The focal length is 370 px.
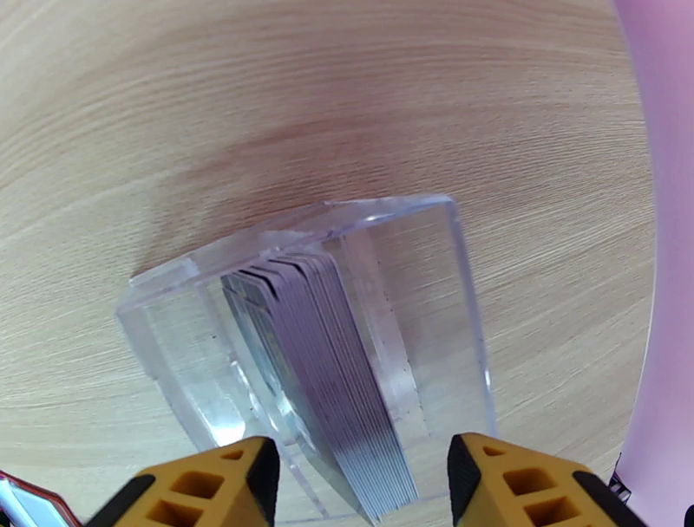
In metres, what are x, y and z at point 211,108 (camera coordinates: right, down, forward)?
(-0.058, -0.064, 0.123)

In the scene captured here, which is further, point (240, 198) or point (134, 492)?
point (240, 198)

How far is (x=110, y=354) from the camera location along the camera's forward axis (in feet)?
0.449

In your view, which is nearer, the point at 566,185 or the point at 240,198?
the point at 240,198

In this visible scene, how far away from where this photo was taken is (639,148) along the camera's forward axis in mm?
165

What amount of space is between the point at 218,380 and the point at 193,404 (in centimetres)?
2.0

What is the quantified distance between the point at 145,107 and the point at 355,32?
0.092 m

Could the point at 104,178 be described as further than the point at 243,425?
No

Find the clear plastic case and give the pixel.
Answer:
[416, 260]

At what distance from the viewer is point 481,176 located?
0.150m

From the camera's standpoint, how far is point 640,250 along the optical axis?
7.17 inches

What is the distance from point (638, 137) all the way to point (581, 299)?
11.3 cm

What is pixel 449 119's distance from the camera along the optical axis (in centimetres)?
14.2

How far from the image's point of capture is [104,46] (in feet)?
0.340

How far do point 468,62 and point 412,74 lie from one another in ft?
0.094

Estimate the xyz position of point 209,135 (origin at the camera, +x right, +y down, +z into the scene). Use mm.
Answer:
(-58, -53, 126)

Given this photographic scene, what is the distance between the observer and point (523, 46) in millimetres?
139

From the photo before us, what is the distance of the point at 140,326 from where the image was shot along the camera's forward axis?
0.137 meters
